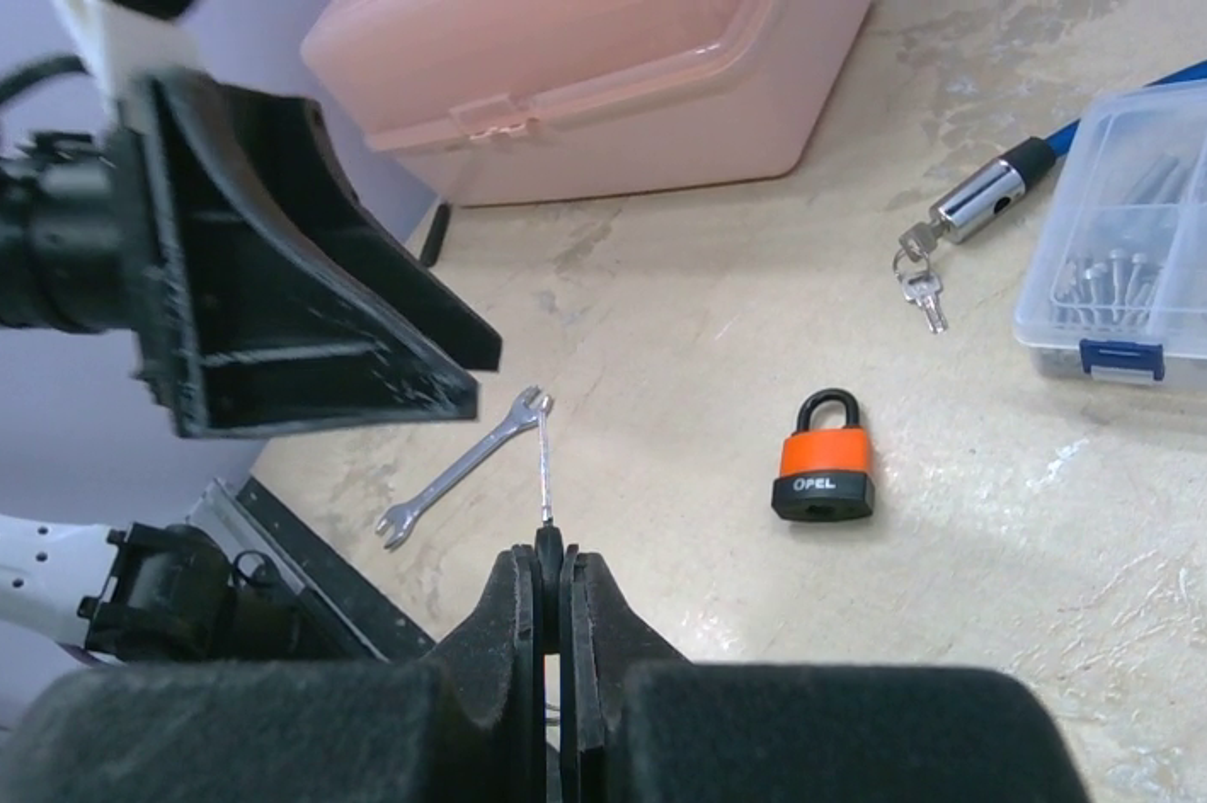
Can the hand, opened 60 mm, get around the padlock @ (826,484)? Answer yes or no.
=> Yes
